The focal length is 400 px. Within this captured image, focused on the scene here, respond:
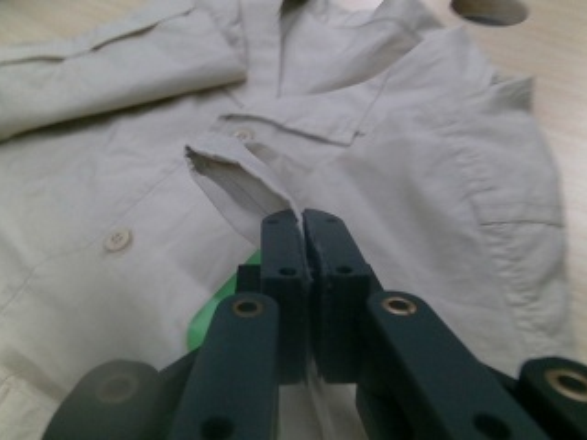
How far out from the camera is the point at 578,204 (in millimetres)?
166

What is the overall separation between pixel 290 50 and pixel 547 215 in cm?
16.0

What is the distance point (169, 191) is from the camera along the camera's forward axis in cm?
17.0

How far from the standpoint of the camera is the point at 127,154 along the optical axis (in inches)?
7.23

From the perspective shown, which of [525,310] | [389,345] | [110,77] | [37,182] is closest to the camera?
[389,345]

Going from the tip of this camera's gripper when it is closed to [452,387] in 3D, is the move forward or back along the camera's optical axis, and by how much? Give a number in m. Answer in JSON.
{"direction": "back", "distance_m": 0.059}

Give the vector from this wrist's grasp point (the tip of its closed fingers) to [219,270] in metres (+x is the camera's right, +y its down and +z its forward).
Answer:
(-0.028, 0.012, 0.035)

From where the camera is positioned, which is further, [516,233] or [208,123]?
[208,123]

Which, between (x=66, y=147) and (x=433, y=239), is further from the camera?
(x=66, y=147)

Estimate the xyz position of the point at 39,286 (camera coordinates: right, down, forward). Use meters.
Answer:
(-0.091, 0.024, 0.135)

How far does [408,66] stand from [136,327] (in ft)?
0.589

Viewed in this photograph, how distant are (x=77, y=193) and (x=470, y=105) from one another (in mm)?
183

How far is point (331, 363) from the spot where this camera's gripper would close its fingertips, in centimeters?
4.0

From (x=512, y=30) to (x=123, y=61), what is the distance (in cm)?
22.5

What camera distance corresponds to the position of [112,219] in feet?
0.528

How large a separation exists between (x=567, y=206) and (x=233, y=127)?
0.145 meters

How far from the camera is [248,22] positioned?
0.237m

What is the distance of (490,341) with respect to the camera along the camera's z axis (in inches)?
4.35

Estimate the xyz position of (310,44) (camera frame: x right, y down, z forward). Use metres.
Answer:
(0.010, -0.104, 0.237)

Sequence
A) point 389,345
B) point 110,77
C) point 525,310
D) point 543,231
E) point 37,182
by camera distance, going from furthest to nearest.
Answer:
point 110,77 → point 37,182 → point 543,231 → point 525,310 → point 389,345

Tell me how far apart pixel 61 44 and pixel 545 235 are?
242 mm

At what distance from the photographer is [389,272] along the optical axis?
0.443 ft

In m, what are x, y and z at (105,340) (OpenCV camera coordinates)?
(-0.061, 0.039, 0.124)

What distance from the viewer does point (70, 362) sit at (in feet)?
0.401

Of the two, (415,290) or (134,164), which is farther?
(134,164)

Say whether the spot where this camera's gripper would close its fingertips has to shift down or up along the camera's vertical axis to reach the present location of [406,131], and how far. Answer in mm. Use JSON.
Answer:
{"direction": "up", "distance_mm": 46}

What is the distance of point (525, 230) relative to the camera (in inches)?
5.39
